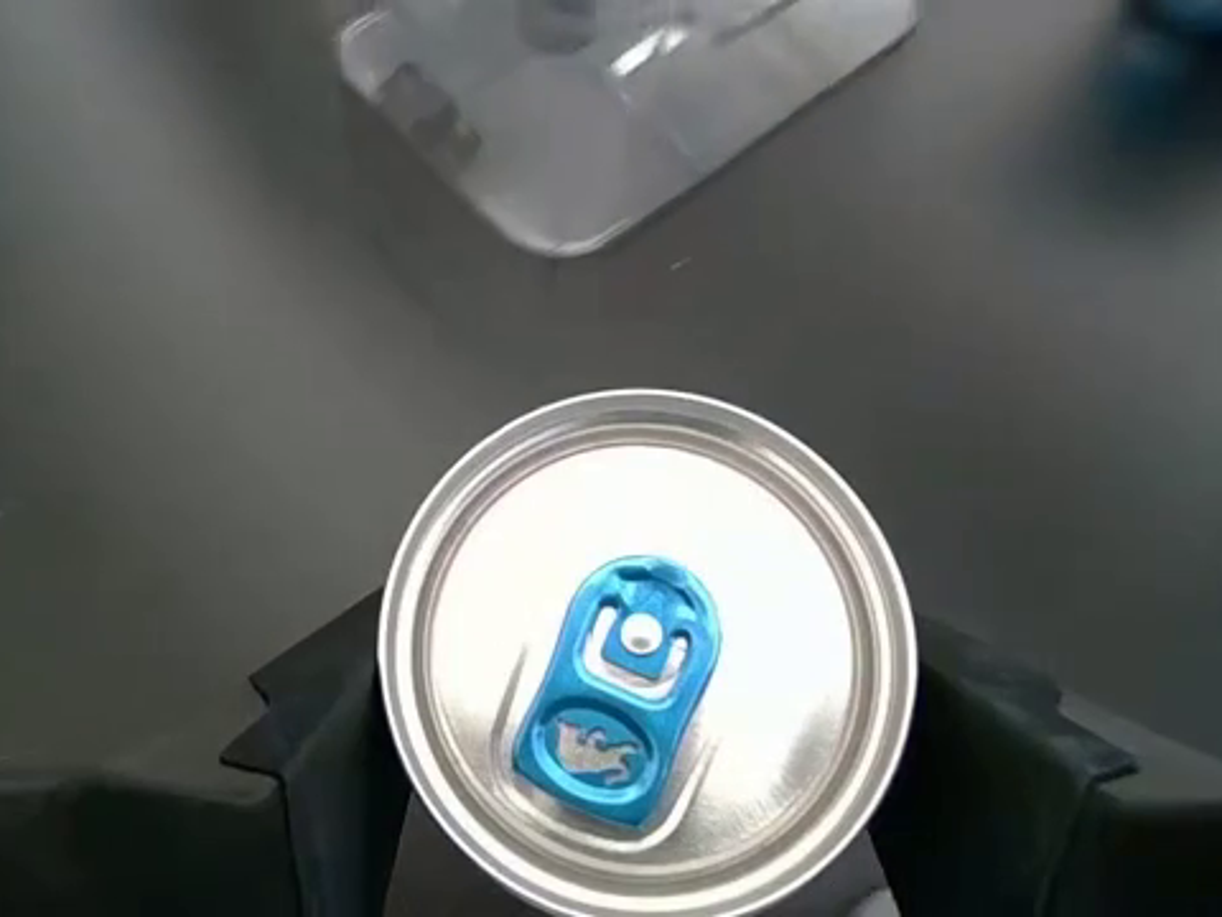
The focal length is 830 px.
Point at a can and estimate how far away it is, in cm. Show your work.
Position in the image: (650, 650)
Edge pixels: (380, 653), (915, 653)
Size in pixels = 915 - 380 = 535 px
Real size ≈ 5.3 cm
Depth = focal length · real size / size in pixels = 830 · 5.3 / 535 = 8.2 cm
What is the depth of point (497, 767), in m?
0.075
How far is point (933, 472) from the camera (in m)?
0.277
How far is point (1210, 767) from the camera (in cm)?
6.1
